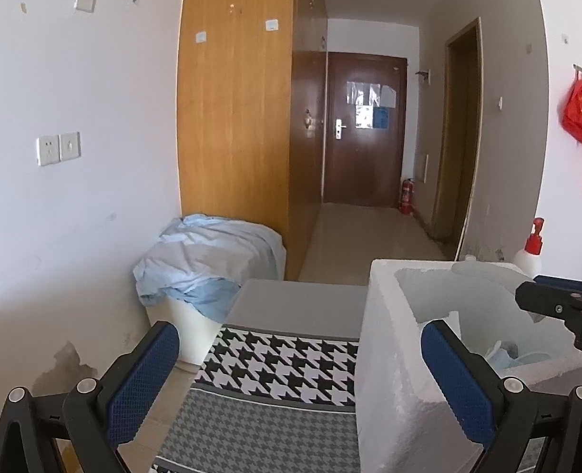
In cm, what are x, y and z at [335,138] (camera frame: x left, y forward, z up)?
(-56.5, 360.1, 126.6)

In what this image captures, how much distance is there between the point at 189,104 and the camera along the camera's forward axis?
4.250 feet

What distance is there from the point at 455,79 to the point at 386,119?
1316 mm

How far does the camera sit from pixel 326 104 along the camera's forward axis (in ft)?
11.373

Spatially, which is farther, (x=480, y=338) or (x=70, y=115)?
(x=70, y=115)

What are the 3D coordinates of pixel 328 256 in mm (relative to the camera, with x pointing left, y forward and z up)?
(-301, 2364, -165)

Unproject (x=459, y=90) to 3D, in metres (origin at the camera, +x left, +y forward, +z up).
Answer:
(-1.546, 2.145, 1.352)

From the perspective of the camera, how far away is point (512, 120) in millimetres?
1248

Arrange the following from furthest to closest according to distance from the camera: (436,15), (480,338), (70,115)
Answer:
(436,15), (70,115), (480,338)

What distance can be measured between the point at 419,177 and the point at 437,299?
338.5cm

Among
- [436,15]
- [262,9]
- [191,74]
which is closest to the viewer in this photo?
[262,9]

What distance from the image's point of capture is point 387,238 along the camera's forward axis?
2.760 m

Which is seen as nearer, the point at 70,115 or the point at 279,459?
the point at 279,459

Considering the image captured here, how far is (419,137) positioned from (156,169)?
10.268ft

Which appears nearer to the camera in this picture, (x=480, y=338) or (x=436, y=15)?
(x=480, y=338)

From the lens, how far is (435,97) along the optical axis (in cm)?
257.4

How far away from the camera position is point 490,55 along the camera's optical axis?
1359 mm

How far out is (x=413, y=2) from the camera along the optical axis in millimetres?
2192

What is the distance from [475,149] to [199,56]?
75.18 inches

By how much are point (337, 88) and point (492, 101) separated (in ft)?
7.488

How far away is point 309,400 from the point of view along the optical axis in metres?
0.299

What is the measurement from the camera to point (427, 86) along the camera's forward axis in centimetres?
280.8

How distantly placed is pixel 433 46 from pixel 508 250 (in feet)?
8.032
